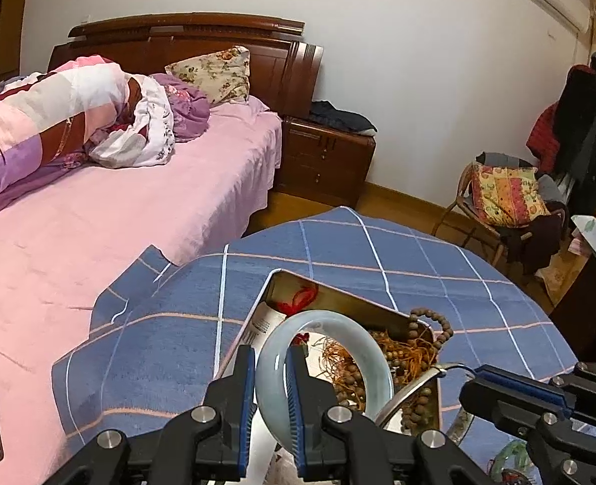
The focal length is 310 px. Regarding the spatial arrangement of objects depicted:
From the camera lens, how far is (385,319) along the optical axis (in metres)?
0.248

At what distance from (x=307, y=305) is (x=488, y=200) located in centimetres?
144.4

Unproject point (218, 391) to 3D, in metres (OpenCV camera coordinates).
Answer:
(-0.024, 0.045, 0.084)

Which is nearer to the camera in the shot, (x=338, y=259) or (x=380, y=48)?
(x=338, y=259)

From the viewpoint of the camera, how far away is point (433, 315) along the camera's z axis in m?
0.246

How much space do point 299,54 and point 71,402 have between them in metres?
1.860

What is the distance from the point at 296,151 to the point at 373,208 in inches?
25.66

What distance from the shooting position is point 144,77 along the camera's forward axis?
0.968m

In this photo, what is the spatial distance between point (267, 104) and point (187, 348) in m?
1.716

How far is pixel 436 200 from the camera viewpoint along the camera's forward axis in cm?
218.4

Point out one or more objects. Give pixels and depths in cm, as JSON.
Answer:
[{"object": "bed", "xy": [89, 240], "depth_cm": 49.0}, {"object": "blue checked cloth", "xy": [364, 250], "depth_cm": 37.9}]

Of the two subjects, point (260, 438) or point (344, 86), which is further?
point (344, 86)

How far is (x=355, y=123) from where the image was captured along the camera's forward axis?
68.57 inches

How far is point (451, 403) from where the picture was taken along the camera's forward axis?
0.228 metres

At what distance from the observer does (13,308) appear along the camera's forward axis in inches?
12.43

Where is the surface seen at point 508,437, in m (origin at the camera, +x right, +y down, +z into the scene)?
(0.210, 0.175, 0.200)

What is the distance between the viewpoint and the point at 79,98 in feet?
1.997

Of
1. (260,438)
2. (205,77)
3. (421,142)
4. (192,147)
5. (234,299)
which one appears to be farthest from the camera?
(421,142)
